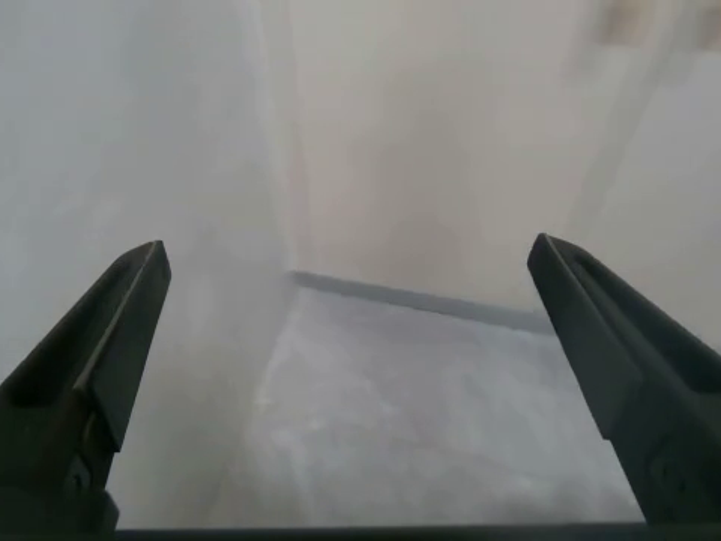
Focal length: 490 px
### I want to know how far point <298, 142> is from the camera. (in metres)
0.649

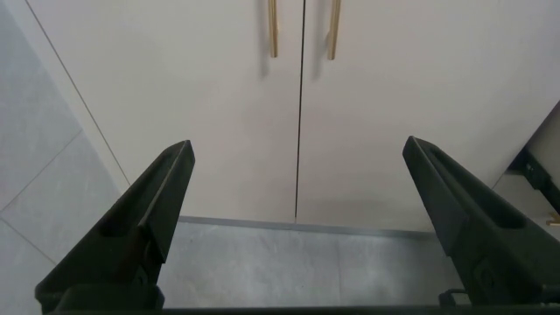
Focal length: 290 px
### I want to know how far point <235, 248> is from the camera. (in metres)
0.743

